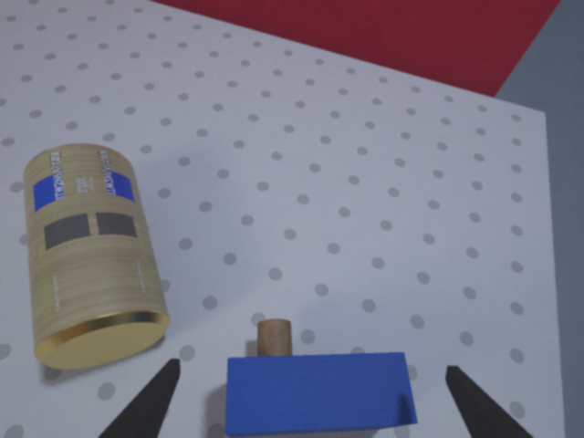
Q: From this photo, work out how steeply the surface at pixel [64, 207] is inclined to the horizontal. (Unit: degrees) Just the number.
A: 5
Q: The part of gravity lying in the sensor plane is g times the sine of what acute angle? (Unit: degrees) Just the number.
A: 32
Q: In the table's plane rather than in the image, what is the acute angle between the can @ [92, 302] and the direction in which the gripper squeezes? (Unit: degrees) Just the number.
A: 67
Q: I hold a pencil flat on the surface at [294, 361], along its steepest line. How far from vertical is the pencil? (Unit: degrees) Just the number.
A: 90
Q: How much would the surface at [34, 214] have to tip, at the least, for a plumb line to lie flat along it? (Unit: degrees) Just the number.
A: 50
